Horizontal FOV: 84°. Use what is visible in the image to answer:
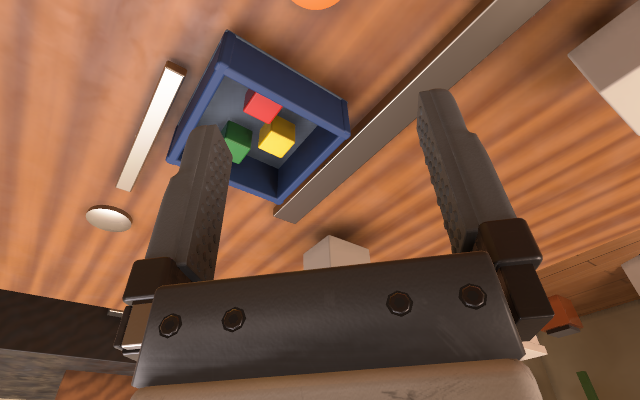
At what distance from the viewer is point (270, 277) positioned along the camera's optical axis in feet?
0.239

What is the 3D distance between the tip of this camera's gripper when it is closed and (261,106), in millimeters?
181

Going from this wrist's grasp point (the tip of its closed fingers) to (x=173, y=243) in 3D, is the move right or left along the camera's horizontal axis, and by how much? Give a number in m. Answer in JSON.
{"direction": "left", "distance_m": 0.038}

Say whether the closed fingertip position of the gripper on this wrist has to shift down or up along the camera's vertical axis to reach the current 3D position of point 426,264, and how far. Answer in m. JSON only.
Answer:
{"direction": "down", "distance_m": 0.039}

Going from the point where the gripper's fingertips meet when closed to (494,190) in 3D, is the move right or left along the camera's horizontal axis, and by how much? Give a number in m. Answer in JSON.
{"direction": "right", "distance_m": 0.044}

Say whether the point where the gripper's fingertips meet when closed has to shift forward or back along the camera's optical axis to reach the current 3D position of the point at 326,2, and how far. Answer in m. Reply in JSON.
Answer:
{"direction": "forward", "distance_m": 0.123}

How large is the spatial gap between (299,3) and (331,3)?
2.3cm

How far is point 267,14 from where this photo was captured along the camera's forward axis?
265 millimetres

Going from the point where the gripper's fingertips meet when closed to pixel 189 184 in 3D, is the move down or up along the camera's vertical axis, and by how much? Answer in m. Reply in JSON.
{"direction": "down", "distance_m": 0.022}

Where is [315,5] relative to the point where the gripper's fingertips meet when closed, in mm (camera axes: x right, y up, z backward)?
(-3, 111, -125)

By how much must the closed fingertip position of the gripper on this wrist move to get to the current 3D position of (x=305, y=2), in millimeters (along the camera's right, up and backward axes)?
(-10, 112, -123)

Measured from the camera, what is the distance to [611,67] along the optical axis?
0.239 metres

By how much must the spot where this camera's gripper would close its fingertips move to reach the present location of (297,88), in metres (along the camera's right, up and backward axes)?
(-0.018, 0.064, -0.162)

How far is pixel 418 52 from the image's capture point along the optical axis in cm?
29.3

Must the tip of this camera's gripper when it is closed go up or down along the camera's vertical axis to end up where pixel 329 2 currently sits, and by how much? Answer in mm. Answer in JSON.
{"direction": "up", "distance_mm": 112}

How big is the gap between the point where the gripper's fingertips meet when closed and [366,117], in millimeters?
222

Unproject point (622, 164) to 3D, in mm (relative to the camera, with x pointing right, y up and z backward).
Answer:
(347, 41, -410)

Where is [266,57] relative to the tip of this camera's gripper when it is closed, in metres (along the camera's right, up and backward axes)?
(-0.042, 0.088, -0.158)
